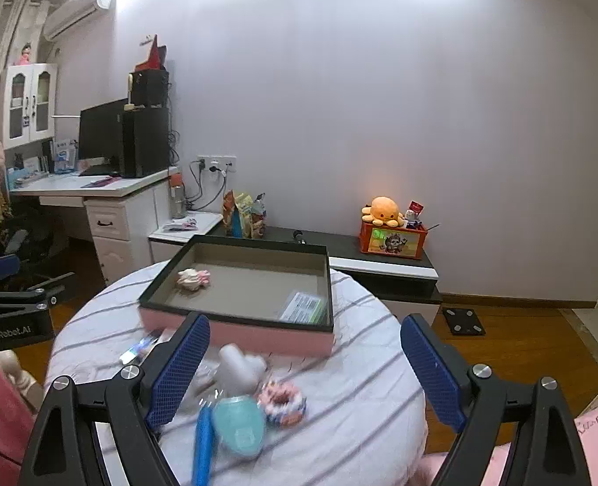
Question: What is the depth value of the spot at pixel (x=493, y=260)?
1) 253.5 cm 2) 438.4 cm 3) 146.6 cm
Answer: 3) 146.6 cm

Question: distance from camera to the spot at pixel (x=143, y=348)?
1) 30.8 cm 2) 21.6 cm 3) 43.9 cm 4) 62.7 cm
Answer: 1) 30.8 cm

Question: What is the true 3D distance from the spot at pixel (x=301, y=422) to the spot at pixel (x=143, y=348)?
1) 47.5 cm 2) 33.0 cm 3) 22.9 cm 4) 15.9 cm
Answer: 3) 22.9 cm

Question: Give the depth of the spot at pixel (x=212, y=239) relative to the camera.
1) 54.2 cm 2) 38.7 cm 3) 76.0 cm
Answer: 1) 54.2 cm

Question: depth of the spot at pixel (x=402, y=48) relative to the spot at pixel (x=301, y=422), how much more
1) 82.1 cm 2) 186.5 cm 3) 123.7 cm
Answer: 1) 82.1 cm

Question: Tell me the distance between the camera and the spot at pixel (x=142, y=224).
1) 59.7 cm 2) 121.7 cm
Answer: 2) 121.7 cm

